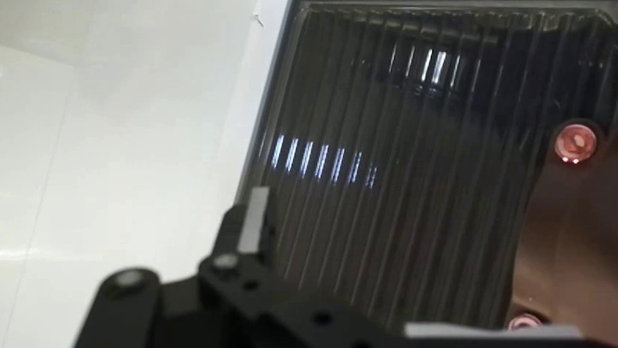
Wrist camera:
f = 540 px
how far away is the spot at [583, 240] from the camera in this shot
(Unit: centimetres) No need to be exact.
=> 16 cm
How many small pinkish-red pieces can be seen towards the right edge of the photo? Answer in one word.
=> Two
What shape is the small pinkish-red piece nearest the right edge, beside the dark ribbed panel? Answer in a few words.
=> Round, like a disc
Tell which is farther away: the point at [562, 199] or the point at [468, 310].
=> The point at [468, 310]
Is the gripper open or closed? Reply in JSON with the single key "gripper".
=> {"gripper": "open"}
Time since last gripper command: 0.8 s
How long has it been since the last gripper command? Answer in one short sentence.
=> It has been 0.8 s since the last gripper command.
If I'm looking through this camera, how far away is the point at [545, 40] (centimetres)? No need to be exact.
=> 22 cm
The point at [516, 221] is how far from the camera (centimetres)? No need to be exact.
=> 22 cm
